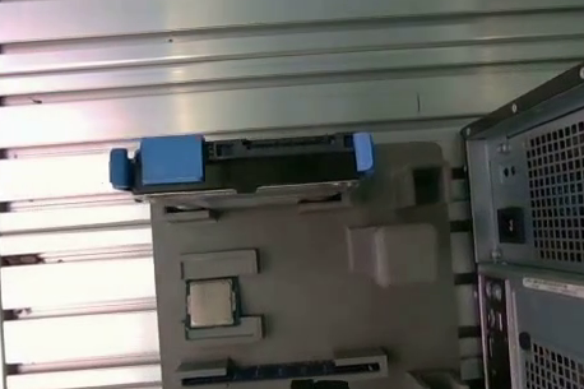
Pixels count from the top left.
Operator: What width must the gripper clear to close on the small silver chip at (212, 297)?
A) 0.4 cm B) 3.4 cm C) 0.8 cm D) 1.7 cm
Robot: B
